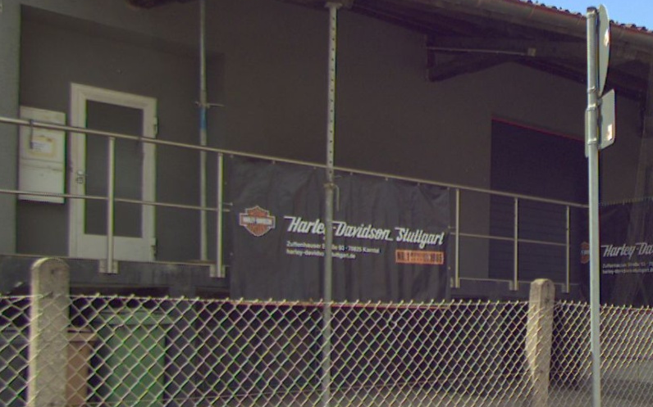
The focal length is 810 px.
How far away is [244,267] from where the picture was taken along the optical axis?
809cm

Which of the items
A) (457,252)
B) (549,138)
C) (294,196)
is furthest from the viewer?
(549,138)

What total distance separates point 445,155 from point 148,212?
4218 mm

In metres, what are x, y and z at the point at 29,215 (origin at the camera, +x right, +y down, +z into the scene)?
(-3.06, 0.16, 9.30)

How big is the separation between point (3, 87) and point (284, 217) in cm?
299

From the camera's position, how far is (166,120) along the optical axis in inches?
403

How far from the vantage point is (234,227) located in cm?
810

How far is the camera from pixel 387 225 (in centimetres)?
904

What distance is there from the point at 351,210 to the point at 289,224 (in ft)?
2.50

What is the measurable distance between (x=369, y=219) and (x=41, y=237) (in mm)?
3496

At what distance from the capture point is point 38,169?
30.4 ft

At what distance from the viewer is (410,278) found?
30.0 ft

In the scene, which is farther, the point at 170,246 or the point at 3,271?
the point at 170,246

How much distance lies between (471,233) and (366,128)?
2.25m

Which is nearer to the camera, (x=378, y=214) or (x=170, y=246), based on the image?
(x=378, y=214)

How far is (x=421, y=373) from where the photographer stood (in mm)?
10950

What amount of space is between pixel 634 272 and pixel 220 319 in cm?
511

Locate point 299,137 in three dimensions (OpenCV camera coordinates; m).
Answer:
(-0.30, -0.77, 10.55)

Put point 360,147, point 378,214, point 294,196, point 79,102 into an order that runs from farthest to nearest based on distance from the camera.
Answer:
point 360,147
point 79,102
point 378,214
point 294,196

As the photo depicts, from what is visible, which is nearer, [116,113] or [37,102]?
[37,102]

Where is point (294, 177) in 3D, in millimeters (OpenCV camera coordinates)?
(-295, -249, 8507)

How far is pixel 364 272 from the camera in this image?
29.0 feet

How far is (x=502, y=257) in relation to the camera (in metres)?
12.6
